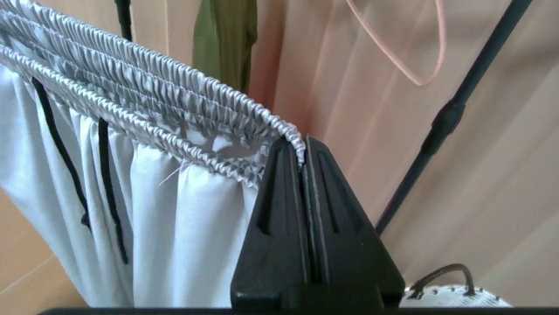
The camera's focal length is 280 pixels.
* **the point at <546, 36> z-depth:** 51.0 centimeters.
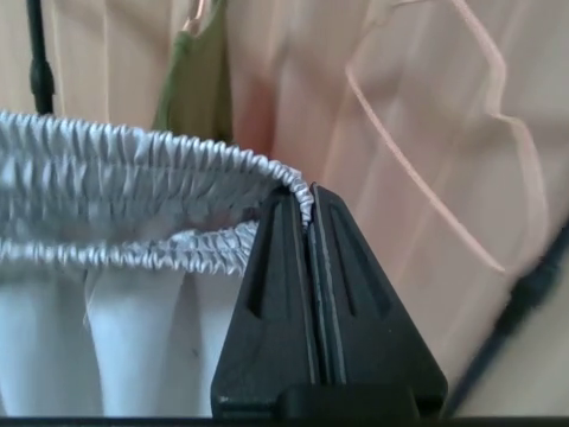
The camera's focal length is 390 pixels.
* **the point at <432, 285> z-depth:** 68.2 centimeters.
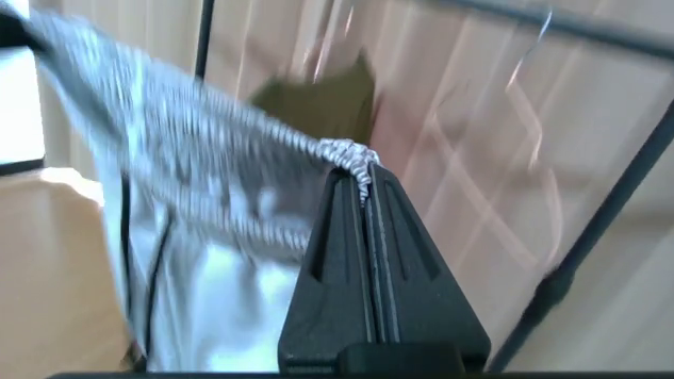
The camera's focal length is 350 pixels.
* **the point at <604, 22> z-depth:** 53.0 centimeters.
